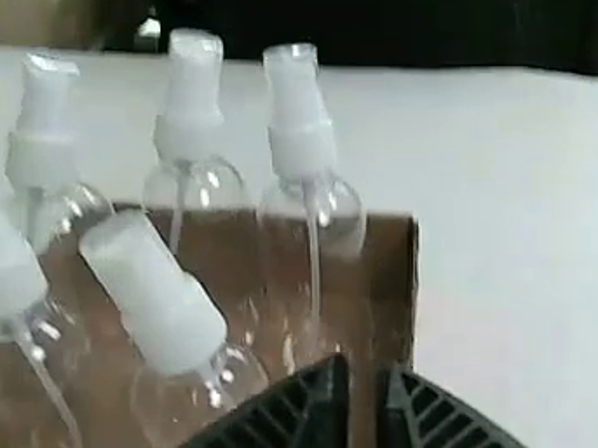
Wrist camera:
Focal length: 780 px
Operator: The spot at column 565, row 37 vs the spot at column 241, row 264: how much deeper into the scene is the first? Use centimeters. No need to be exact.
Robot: 37 centimetres.
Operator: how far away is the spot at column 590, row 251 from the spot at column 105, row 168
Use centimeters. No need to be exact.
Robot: 28 centimetres.
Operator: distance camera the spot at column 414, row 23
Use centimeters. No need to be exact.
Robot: 69 centimetres.
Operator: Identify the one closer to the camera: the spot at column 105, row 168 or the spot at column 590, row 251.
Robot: The spot at column 590, row 251.
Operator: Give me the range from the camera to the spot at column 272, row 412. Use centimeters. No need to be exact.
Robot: 12 centimetres.
